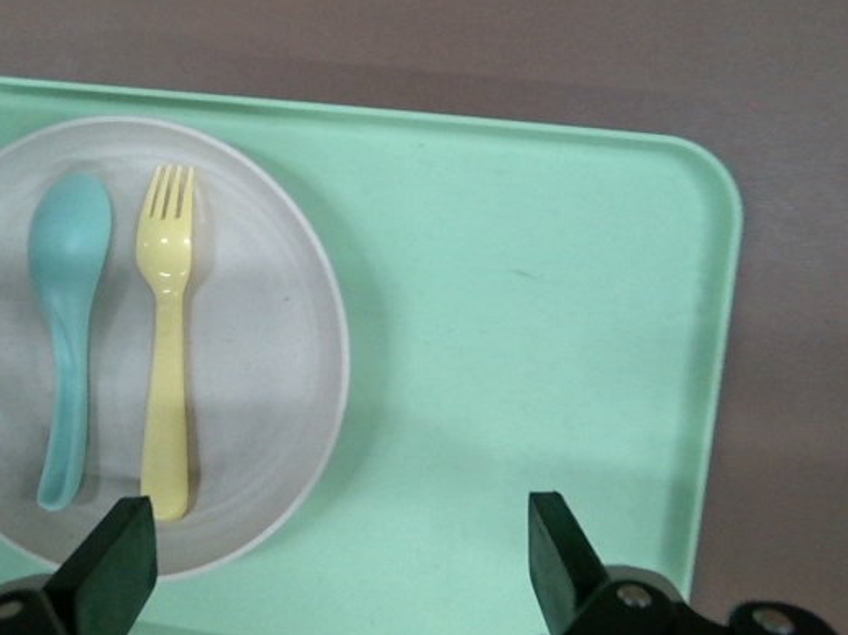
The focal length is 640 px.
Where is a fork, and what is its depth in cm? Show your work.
Location: (168, 371)
Opposite edges: (163, 522), (166, 166)
Size in pixels = √((166 - 163)² + (522 - 166)²) = 356 px
True size ≈ 15.6 cm
Depth = focal length · true size / size in pixels = 640 · 15.6 / 356 = 28.0 cm
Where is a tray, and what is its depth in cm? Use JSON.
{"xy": [545, 356], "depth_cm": 27.2}
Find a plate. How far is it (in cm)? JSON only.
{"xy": [276, 356], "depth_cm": 28.0}
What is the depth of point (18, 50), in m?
0.288
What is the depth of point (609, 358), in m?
0.270
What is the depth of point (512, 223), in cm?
27.1
